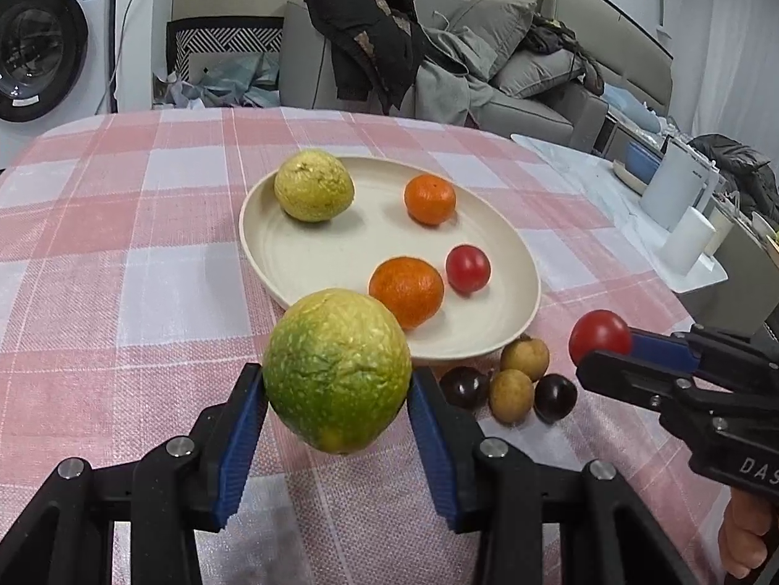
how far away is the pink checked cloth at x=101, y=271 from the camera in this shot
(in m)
0.199m.
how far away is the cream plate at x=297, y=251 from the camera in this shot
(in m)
0.237m.
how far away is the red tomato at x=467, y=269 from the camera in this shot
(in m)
0.221m.
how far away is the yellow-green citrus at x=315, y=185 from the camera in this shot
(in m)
0.232m.
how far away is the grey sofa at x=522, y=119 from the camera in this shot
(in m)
1.232m.
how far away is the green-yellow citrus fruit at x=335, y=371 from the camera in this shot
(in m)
0.097m.
